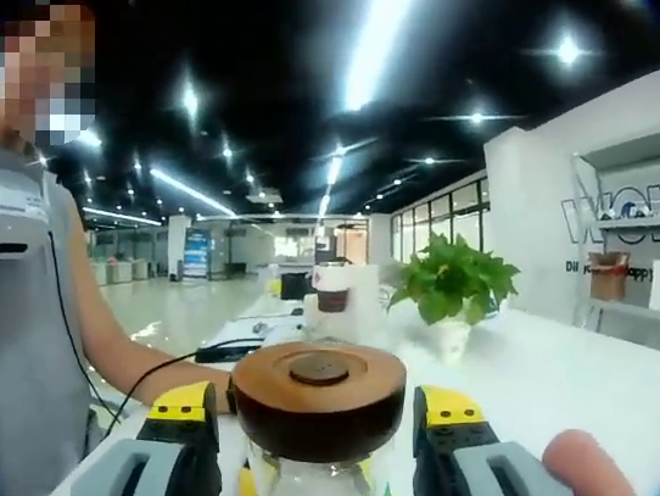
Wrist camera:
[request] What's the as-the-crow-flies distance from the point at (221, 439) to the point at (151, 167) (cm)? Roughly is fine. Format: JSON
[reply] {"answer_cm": 490}
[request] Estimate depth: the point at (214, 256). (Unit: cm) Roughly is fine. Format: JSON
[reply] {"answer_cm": 550}
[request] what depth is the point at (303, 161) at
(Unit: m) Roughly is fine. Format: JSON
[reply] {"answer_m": 4.21}
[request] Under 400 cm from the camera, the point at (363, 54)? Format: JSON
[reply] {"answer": true}
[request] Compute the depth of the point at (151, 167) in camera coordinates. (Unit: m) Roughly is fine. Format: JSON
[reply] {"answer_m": 3.66}
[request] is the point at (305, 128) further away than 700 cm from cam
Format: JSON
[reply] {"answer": false}
